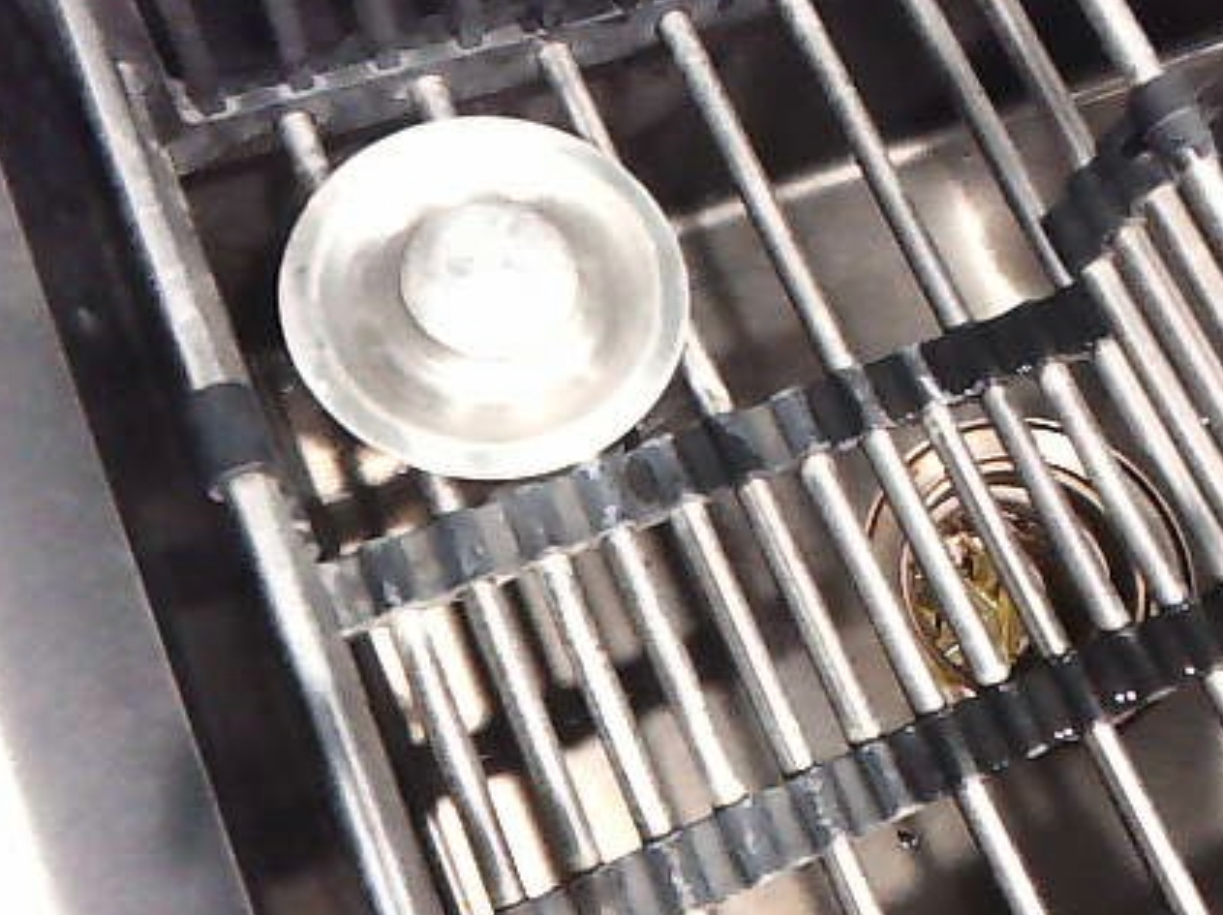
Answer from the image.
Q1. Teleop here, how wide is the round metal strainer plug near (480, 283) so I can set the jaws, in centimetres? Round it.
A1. The breadth of the round metal strainer plug near (480, 283) is about 9 centimetres.

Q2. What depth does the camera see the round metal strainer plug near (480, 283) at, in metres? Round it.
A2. Looking through the camera, the round metal strainer plug near (480, 283) is about 0.28 metres away.

